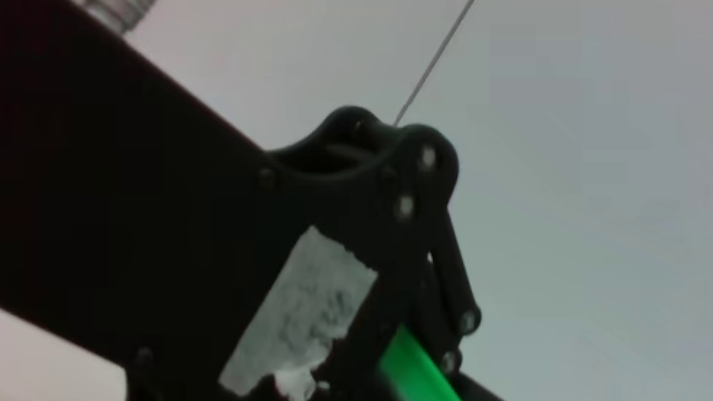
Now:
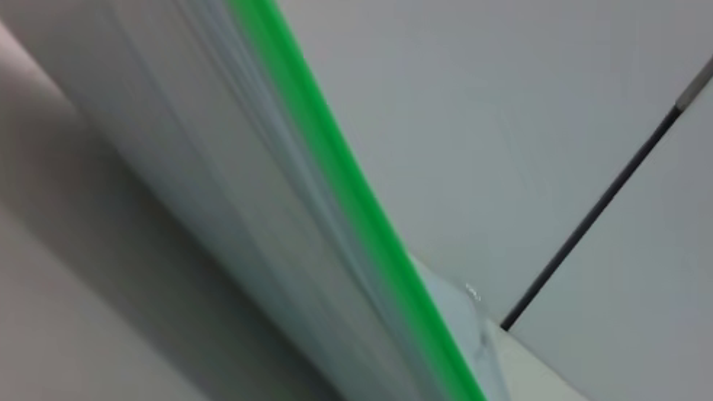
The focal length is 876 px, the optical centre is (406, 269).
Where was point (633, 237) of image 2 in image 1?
out of view
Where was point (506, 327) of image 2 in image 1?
out of view
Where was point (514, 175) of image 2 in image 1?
out of view
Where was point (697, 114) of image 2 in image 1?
out of view
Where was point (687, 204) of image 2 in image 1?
out of view
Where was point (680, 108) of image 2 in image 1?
out of view
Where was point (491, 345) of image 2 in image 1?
out of view
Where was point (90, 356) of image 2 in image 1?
out of view
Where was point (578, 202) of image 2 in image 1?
out of view
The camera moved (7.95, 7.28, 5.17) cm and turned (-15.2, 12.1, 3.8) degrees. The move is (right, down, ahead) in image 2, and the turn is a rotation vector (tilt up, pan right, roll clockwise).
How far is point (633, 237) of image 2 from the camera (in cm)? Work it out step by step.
In image 1: out of view, so can't triangulate
Depth by eye ~ 36.7 cm
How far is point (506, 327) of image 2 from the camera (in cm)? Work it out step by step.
In image 1: out of view, so can't triangulate
Depth by eye ~ 40.1 cm
